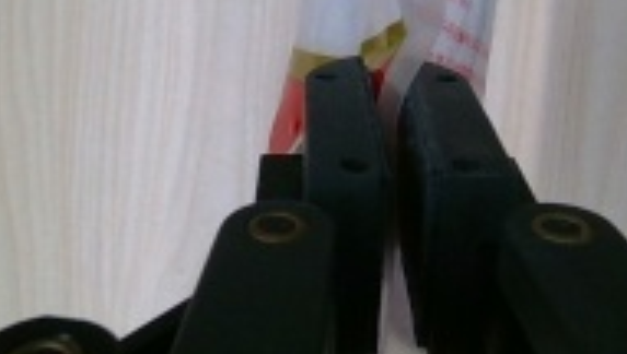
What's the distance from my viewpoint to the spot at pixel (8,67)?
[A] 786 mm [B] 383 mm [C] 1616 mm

B

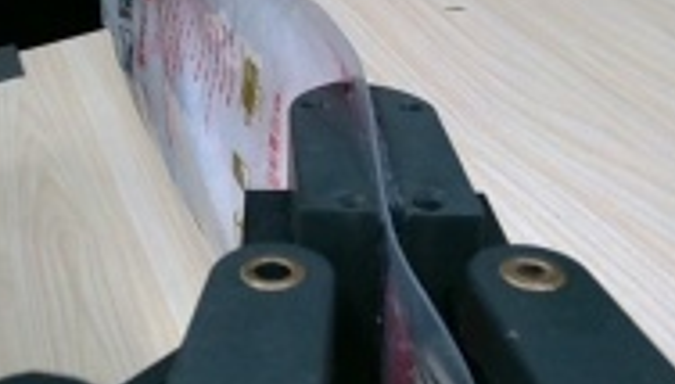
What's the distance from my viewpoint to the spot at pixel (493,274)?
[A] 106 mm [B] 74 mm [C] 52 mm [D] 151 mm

B

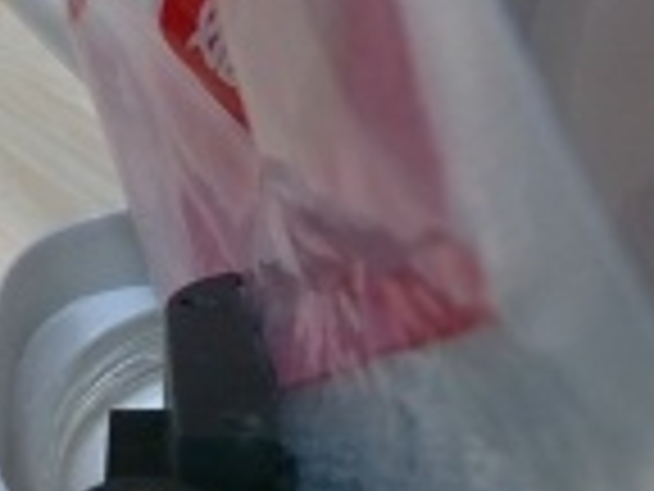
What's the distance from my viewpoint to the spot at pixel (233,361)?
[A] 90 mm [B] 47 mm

A

